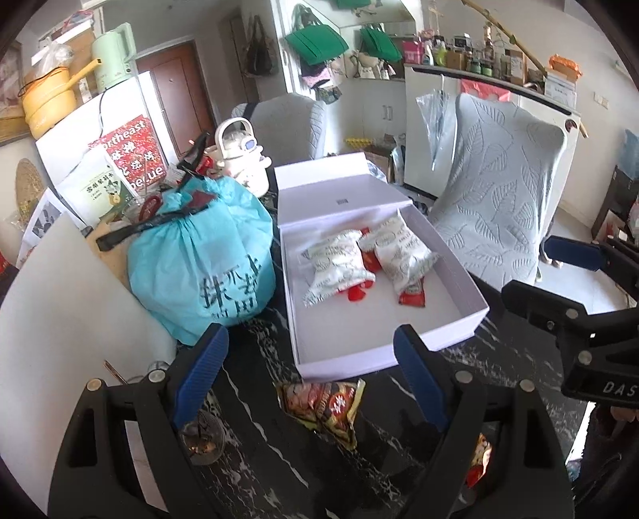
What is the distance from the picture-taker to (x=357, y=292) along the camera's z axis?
32.8 centimetres

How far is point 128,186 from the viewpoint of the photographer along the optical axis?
523mm

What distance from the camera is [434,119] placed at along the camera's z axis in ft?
4.019

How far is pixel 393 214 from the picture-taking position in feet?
1.262

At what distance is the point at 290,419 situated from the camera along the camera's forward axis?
0.738 feet

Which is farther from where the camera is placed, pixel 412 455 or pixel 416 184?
pixel 416 184

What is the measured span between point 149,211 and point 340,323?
0.364m

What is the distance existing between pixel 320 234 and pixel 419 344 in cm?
30.9

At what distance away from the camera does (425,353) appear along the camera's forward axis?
0.277 feet

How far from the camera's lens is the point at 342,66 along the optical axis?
1678mm

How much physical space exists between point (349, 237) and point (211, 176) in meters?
0.475

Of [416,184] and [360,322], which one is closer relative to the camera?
[360,322]

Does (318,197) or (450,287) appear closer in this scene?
(450,287)

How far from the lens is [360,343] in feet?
0.907

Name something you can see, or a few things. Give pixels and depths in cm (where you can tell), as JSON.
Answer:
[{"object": "glass jar", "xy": [201, 433]}, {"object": "white box", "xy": [359, 351]}, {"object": "teal bag", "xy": [199, 255], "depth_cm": 23.5}, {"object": "brown snack packet", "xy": [323, 407], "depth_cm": 18.9}]

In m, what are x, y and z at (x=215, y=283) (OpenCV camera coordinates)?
(-0.100, 0.028, 0.238)

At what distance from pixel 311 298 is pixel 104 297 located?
0.241m

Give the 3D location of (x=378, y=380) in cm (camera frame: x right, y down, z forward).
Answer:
(7.5, 14.1, 24.5)
